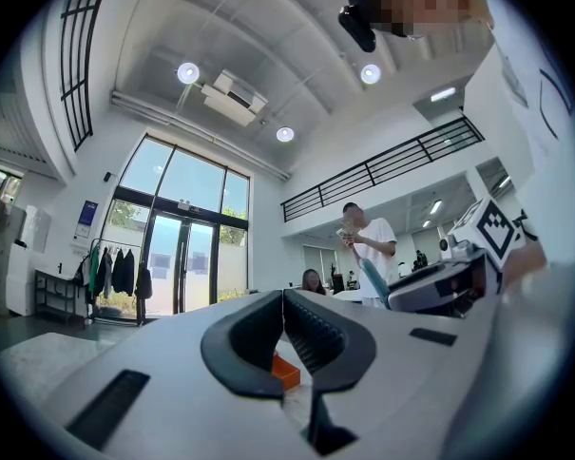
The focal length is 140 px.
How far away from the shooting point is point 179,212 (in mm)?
2761

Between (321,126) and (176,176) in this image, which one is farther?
(321,126)

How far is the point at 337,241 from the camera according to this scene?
23.566ft

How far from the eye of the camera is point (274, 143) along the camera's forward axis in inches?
194.19

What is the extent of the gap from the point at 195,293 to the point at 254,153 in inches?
179.75

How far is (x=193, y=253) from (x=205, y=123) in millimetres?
3713

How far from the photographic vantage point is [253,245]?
382.7 cm

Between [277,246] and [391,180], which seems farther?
[277,246]

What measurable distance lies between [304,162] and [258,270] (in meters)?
3.84

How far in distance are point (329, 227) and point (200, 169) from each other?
442.1 cm

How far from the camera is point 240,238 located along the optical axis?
3.94 m

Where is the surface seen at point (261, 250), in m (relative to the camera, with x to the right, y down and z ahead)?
(-0.727, 0.584, 4.008)

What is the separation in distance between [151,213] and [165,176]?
101.3 cm

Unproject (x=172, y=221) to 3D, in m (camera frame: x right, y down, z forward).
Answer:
(-2.555, -0.160, 2.659)

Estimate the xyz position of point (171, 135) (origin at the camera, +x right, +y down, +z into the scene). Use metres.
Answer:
(-2.940, -2.392, 2.580)

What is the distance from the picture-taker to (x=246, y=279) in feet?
12.24

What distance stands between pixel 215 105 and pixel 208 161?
1.58 meters

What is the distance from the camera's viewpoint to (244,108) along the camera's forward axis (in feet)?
9.49

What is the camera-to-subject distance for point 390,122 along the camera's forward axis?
2.85 m

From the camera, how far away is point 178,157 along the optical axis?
116.44 inches

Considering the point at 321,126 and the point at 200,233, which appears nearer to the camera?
the point at 200,233
